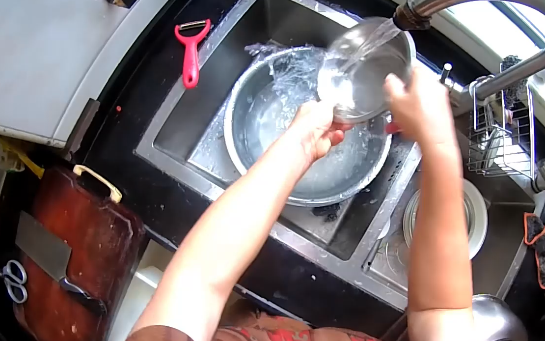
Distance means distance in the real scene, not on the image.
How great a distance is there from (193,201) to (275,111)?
1.012 ft

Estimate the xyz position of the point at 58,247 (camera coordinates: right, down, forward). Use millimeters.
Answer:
(-405, 122, 449)

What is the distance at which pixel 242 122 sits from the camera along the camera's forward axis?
2.235 feet

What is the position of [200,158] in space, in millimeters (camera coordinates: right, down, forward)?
(-170, -31, 700)

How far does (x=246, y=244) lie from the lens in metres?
0.311

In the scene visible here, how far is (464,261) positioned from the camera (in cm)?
28.6

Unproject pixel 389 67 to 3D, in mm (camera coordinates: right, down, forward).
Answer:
(186, -177, 455)

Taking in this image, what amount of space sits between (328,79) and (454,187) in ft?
0.880

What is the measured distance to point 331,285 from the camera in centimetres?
47.3

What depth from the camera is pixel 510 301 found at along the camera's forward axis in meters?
0.445

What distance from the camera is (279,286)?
50.7 centimetres

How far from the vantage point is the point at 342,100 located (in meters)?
0.453

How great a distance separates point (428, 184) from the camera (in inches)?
11.68

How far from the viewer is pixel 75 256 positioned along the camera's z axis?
18.26 inches
